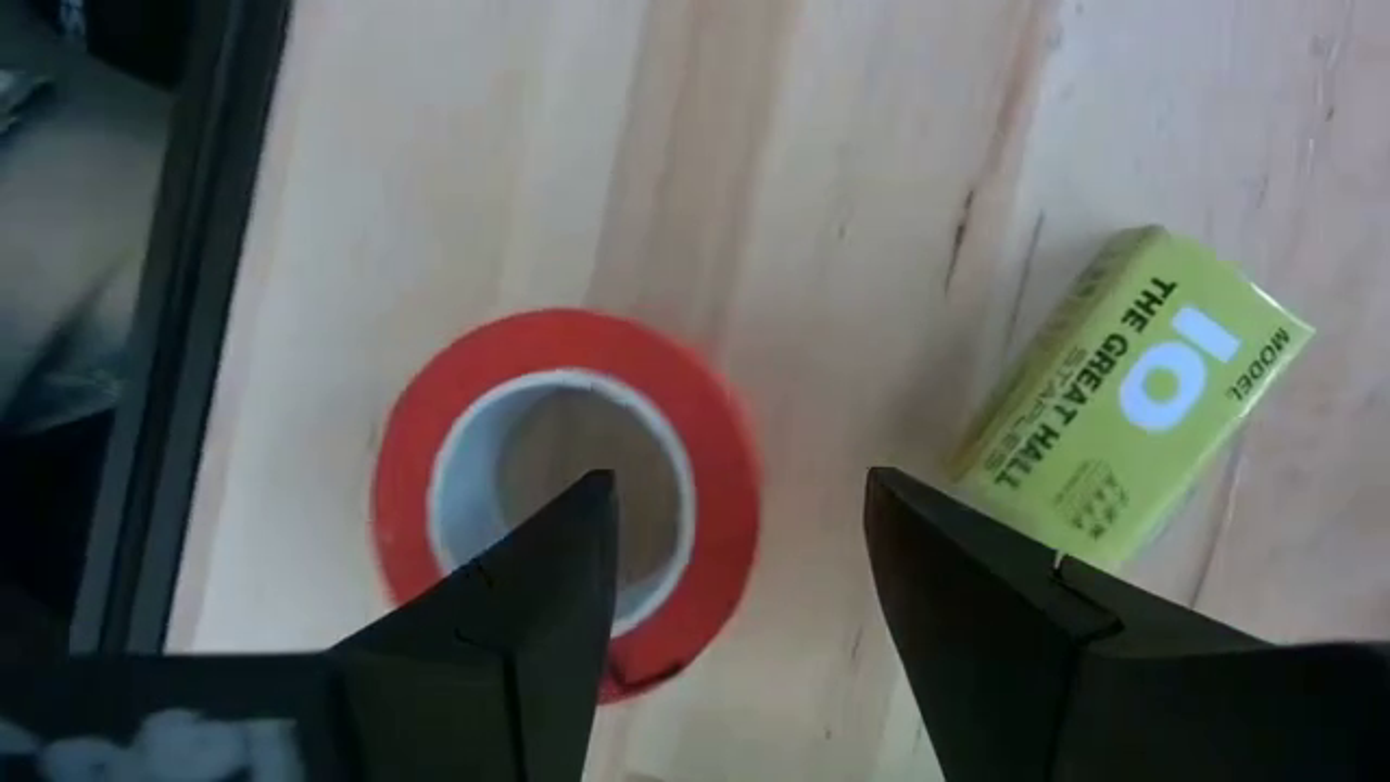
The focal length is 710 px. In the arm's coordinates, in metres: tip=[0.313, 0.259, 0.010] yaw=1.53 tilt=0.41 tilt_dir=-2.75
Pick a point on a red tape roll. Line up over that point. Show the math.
Red tape roll: pixel (724, 478)
Going straight down, the gripper lands at: (757, 510)
Error right in the picture ≈ -0.004 m
Error up in the picture ≈ 0.006 m
Picture right, in the arm's axes = (cos(yaw), sin(yaw)) = (cos(1.53), sin(1.53)) = (0.041, 0.999)
Picture up, in the arm's axes = (-sin(yaw), cos(yaw)) = (-0.999, 0.041)
Move = error right * picture right + error up * picture up = -0.004 * (0.041, 0.999) + 0.006 * (-0.999, 0.041) = (-0.006, -0.004) m
New position = tip + move = (0.313, 0.259) + (-0.006, -0.004) = (0.307, 0.255) m
Length of the move = sqrt((-0.006)^2 + (-0.004)^2) = 0.007 m
Already lined up (within 0.02 m)? 0.007 < 0.02, so yes
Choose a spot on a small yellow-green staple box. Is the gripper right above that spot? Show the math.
Small yellow-green staple box: pixel (1130, 413)
Going straight down, the gripper lands at: (757, 510)
Error right in the picture ≈ 0.054 m
Error up in the picture ≈ 0.015 m
Picture right, in the arm's axes = (cos(yaw), sin(yaw)) = (cos(1.53), sin(1.53)) = (0.041, 0.999)
Picture up, in the arm's axes = (-sin(yaw), cos(yaw)) = (-0.999, 0.041)
Move = error right * picture right + error up * picture up = 0.054 * (0.041, 0.999) + 0.015 * (-0.999, 0.041) = (-0.013, 0.055) m
New position = tip + move = (0.313, 0.259) + (-0.013, 0.055) = (0.300, 0.314) m
Length of the move = sqrt((-0.013)^2 + 0.055^2) = 0.057 m
Lined up (within 0.02 m)? 0.057 >= 0.02, so no
